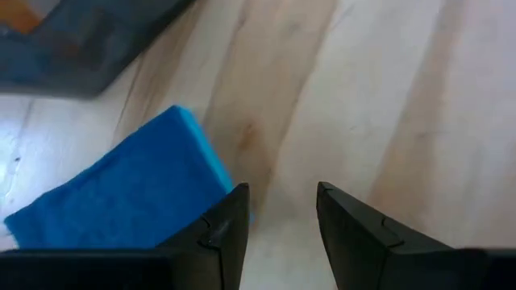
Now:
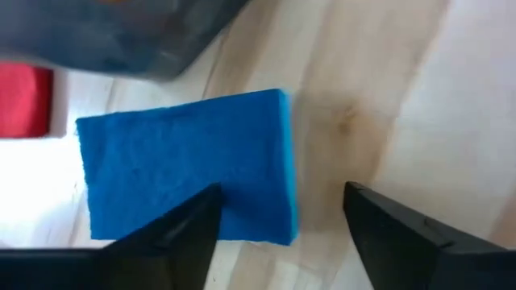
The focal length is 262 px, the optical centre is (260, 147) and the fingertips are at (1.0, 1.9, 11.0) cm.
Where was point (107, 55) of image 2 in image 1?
[19, 74]
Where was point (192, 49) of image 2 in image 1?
[110, 71]
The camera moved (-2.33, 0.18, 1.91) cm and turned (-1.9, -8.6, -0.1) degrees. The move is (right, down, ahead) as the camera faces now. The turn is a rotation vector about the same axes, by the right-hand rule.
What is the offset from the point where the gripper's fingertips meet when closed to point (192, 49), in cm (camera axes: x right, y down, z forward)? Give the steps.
Match in image 1: (110, 71)
Lens distortion: small
Corrected for the turn = (110, 71) rotated by (1.9, 8.6, 0.1) degrees = (157, 67)
Disparity in x = 157 - 192 = -35 px
Pixels from centre = 157 - 260 = -103 px
Depth = (focal length * move right - pixels from centre * move ahead) / disparity = (262 * (-2.33) - (-103) * 1.91) / (-35) = (-610.46 - (-196.73)) / (-35) = -413.73 / (-35) = 11.8 cm
Right of the camera = (x - centre x) * depth / focal length = (192 - 260) * 11.8 / 262 = -3.1 cm
Down from the camera = (y - centre y) * depth / focal length = (49 - 147) * 11.8 / 262 = -4.4 cm
Offset = (right, down, depth) - fingertips = (-3.1, -4.4, 11.8) - (1.0, 1.9, 11.0) = (-4.1, -6.3, 0.8) cm
Between the fingers? no
